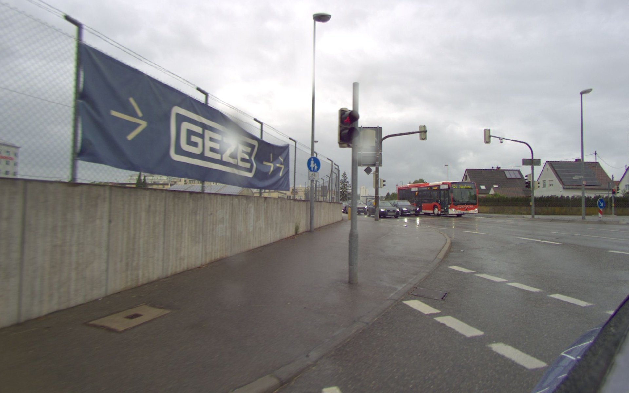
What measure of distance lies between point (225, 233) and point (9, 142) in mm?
4024

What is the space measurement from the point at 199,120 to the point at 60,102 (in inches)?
101

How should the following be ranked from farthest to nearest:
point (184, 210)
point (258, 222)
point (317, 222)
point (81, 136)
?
point (317, 222) → point (258, 222) → point (184, 210) → point (81, 136)

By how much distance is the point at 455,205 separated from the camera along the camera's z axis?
89.1 feet

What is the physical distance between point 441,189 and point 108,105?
28.5 meters

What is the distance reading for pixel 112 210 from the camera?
4.39 metres

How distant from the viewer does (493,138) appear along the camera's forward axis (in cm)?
2400

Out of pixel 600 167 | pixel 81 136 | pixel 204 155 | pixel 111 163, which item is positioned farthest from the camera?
pixel 600 167

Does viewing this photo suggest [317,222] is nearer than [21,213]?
No

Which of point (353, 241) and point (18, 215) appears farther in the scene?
point (353, 241)

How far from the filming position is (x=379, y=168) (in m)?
21.8

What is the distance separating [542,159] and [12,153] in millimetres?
29806

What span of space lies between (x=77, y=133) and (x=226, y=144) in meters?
3.36

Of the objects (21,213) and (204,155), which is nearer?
(21,213)

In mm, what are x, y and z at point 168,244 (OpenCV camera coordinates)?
(-2343, 827, 5390)

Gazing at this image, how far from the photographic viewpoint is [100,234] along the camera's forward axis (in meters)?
4.24

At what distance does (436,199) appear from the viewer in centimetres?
3000

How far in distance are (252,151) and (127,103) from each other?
3.68 m

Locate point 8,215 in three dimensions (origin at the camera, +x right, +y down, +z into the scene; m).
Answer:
(-3.04, 0.22, 3.28)

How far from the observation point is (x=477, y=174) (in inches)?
3095

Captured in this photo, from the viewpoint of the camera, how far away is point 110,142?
4.50 meters

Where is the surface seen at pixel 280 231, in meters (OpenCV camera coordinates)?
(-0.88, 1.10, 9.66)

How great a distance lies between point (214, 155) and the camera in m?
6.78
